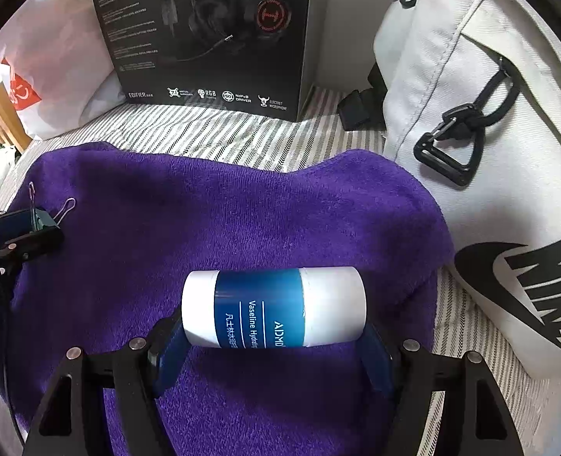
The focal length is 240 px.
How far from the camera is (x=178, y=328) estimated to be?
79mm

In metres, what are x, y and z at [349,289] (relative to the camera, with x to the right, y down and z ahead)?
(0.027, 0.024, 0.089)

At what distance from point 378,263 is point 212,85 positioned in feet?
0.648

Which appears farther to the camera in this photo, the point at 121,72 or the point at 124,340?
the point at 121,72

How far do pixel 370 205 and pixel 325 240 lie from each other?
30 millimetres

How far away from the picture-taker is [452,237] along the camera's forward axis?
0.105 m

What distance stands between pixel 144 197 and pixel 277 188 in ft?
0.291

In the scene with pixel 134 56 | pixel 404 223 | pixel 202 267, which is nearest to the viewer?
pixel 404 223

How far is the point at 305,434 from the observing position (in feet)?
0.284

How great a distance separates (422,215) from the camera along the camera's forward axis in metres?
0.103

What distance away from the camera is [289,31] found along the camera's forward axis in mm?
125

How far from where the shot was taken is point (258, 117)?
20.3 centimetres

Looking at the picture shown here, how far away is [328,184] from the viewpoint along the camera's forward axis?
0.119 m

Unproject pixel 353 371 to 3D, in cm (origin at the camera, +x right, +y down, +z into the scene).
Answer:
(3.8, 7.4, 10.3)

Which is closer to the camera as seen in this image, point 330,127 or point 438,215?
point 438,215

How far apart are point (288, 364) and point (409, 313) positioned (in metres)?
0.065

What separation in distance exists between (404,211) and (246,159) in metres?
0.121

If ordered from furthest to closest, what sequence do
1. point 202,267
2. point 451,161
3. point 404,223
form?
point 202,267
point 404,223
point 451,161

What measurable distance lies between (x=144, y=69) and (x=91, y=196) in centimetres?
13.9

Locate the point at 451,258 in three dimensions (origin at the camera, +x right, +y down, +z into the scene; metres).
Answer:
(0.086, 0.014, 0.096)

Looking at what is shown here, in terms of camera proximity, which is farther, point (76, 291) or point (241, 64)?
point (241, 64)

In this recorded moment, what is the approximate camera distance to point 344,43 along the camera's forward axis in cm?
18.3

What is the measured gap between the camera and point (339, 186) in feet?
0.389
